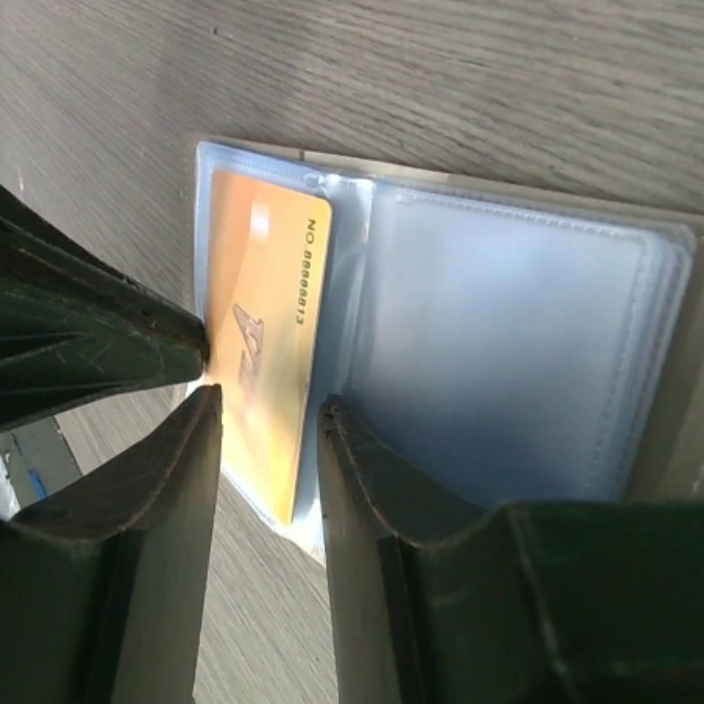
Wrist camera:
Under 7 cm from my fingertips to the yellow-orange credit card at x=267, y=255?
Answer: Yes
